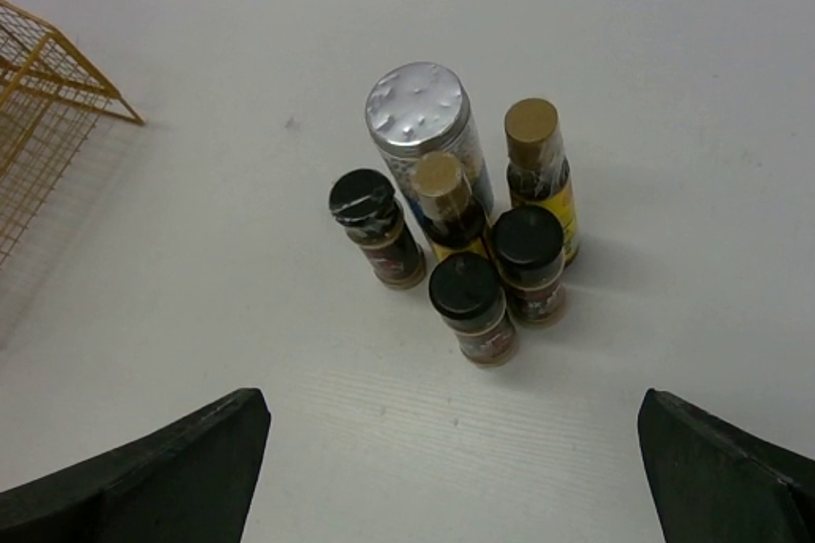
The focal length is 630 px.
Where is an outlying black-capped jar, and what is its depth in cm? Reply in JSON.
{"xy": [526, 244], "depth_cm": 34.8}
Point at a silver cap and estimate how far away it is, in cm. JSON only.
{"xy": [416, 105], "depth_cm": 33.9}
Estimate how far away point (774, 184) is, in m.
0.442
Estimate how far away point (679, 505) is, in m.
0.121
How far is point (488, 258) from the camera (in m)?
0.373
